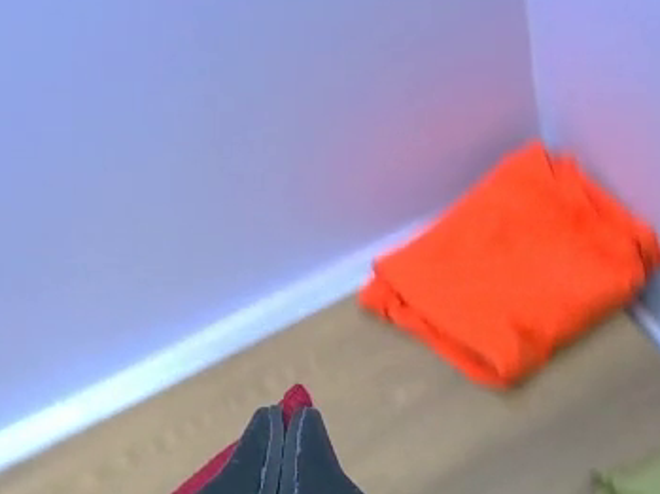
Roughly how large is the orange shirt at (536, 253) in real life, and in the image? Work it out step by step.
Physical span ≈ 21.3 cm
Edge pixels: (424, 343), (612, 193)
Apparent span = sqrt((612 - 424)^2 + (343 - 193)^2) = 241 px
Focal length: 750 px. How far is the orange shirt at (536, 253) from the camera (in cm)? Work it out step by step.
Distance = focal length * physical span / apparent span = 750 * 21.3 / 241 = 66.3 cm
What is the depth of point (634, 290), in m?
0.635
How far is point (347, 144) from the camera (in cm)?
67.2
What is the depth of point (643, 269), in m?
0.627
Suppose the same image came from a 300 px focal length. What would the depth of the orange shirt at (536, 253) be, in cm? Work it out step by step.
Distance = focal length * physical span / apparent span = 300 * 21.3 / 241 = 26.5 cm
